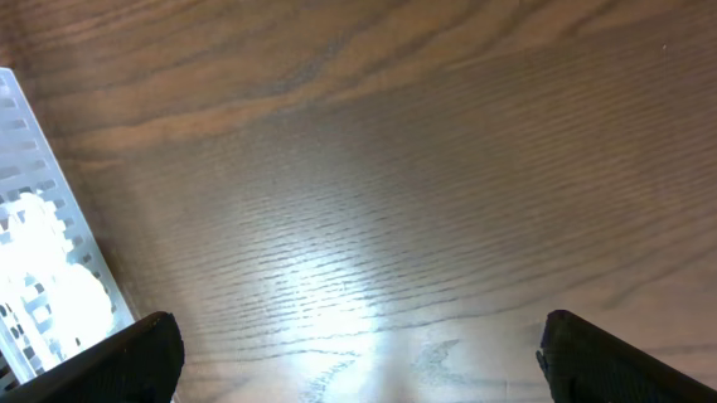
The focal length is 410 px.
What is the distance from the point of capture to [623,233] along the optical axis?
0.26 m

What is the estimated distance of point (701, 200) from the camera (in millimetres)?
250

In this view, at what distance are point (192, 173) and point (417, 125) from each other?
15.0 cm

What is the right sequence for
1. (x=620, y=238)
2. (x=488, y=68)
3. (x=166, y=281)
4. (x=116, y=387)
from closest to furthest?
1. (x=116, y=387)
2. (x=488, y=68)
3. (x=620, y=238)
4. (x=166, y=281)

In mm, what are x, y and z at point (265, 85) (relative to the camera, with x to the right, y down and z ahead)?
(-57, -72, 250)

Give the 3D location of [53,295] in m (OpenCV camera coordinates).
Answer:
(-0.186, 0.057, 0.246)

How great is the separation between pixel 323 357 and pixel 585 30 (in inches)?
10.67

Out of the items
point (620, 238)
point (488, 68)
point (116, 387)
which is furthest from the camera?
point (620, 238)

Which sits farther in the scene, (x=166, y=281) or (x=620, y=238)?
(x=166, y=281)

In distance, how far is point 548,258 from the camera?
0.879 feet

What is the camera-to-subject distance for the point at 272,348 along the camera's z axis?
0.996 ft

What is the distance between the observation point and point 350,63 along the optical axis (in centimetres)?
24.2

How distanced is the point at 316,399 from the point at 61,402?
280 millimetres

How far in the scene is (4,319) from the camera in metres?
0.21

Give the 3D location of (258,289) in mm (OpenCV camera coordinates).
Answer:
(-71, 62, 290)

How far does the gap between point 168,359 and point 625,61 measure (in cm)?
26.6

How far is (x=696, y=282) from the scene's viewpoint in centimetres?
26.4

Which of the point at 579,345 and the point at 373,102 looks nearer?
the point at 579,345

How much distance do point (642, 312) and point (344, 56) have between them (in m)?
0.26

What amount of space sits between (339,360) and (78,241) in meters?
0.20

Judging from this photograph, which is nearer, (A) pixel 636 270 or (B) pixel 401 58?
(B) pixel 401 58

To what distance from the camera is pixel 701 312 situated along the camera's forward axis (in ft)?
0.89

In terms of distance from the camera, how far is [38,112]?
0.27 m
